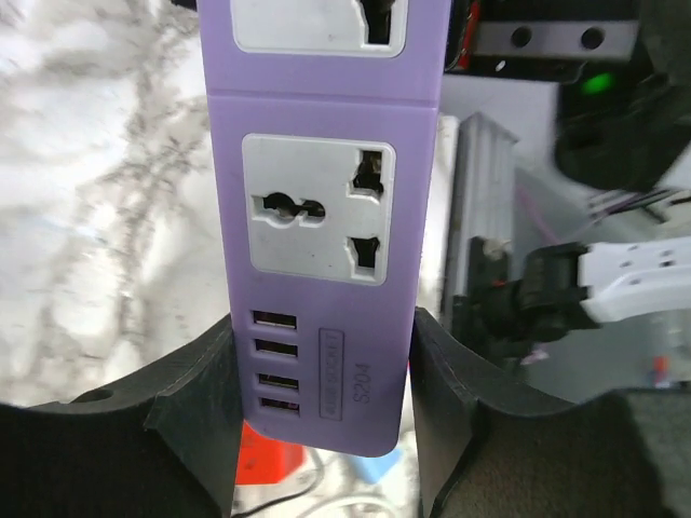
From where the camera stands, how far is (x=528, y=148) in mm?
674

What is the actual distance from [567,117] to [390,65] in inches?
6.79

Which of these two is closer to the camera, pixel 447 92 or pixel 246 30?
pixel 246 30

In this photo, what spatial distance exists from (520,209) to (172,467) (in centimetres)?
64.9

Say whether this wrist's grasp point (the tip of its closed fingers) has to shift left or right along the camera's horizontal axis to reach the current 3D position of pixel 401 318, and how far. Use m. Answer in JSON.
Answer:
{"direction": "right", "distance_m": 0.019}

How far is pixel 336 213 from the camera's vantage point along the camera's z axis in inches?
3.66

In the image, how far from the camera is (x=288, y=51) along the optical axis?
0.263 feet

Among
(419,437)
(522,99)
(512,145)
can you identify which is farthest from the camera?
(512,145)

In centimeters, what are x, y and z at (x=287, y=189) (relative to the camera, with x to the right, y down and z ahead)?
(-1.3, -1.6, 9.2)

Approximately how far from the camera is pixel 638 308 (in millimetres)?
369

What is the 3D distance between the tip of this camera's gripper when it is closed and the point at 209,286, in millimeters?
245

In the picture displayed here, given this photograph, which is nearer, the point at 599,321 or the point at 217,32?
the point at 217,32

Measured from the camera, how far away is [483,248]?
21.81 inches

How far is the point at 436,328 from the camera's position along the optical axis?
11.9 centimetres

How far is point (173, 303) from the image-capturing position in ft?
1.14

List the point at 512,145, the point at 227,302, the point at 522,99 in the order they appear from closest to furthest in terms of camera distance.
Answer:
1. the point at 227,302
2. the point at 522,99
3. the point at 512,145

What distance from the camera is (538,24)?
13.0 centimetres

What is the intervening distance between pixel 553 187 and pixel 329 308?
2.333 feet

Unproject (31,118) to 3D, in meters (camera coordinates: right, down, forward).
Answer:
(-0.249, -0.115, 0.328)

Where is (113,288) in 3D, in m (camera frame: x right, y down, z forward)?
(-0.183, 0.019, 0.327)

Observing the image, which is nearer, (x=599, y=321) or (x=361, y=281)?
(x=361, y=281)

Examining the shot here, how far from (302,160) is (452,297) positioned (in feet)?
1.47

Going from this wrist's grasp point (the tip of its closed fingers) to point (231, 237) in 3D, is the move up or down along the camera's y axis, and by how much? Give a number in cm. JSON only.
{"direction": "up", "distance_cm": 2.5}

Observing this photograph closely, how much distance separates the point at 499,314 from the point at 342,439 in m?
0.39

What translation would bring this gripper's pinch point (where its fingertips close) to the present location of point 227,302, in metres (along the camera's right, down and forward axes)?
(-0.100, 0.015, 0.221)

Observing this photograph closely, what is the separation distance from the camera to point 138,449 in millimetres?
64

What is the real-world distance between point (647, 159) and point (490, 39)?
133mm
